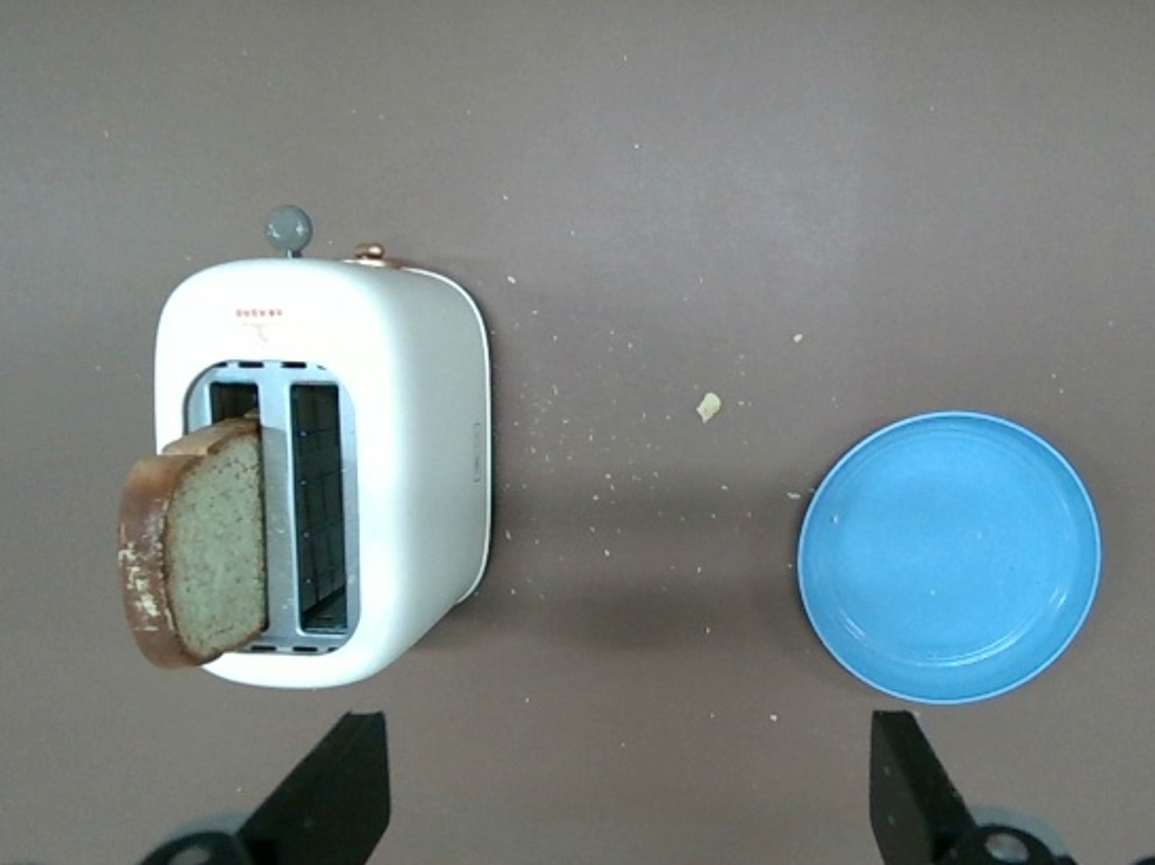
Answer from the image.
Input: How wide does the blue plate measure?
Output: I'd put it at 19.7 cm.
